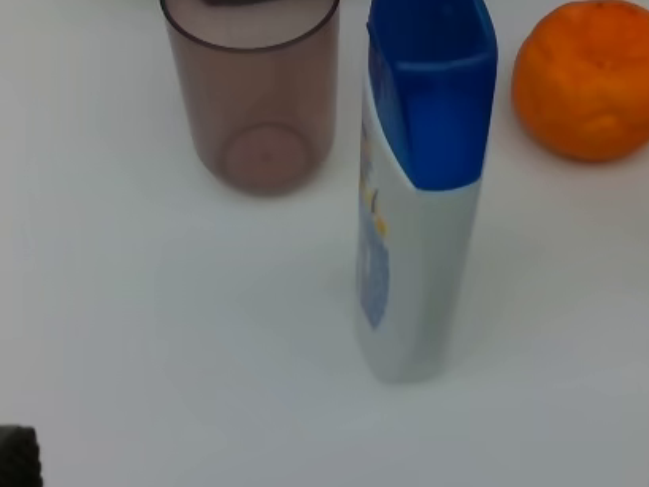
distance camera to the white blue-capped bottle located at x=421, y=197 (centimeters): 28
estimated depth of point x=613, y=443 (centimeters): 37
nearest to cam (point x=433, y=46|the orange located at x=599, y=76): point x=433, y=46
the orange located at x=599, y=76 to the white blue-capped bottle located at x=421, y=197 straight line (centimeters): 17
